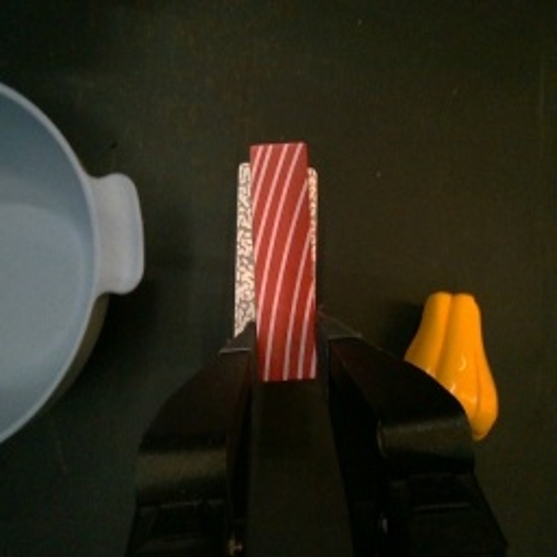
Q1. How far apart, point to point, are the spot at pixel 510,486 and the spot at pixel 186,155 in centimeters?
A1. 25.3

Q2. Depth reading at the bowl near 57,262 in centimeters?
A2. 18.6

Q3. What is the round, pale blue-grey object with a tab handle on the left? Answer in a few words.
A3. A bowl with a handle

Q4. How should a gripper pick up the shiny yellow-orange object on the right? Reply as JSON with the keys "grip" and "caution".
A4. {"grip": "Close the fingers gently on both sides of its body", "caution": "Its smooth, curved surface may slip, so check the hold before lifting"}

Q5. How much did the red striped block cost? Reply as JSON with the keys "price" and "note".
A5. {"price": null, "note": "The photo can't show what the block cost."}

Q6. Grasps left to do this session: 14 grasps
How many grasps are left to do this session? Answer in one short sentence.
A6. There are 14 grasps left to do.

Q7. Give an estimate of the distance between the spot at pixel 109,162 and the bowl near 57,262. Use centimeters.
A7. 5.2

